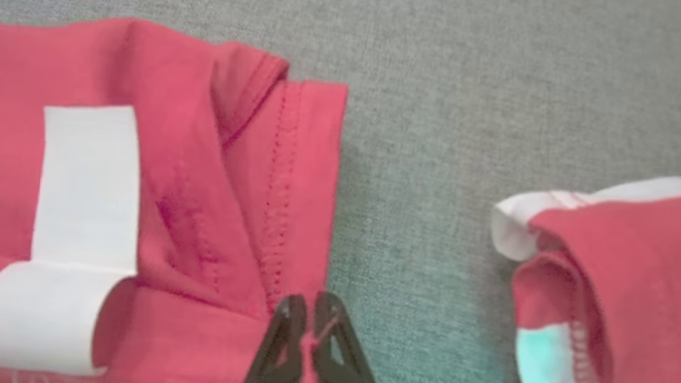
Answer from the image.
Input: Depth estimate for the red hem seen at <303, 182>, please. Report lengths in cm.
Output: 11.5 cm.
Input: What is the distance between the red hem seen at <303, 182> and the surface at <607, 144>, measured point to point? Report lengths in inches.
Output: 4.1 in.
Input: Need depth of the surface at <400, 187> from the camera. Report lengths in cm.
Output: 13.9 cm.
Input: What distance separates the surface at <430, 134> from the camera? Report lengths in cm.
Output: 15.0 cm.
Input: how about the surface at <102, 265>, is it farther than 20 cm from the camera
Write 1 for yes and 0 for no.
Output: 0
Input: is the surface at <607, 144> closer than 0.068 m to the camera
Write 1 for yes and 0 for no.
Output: 0
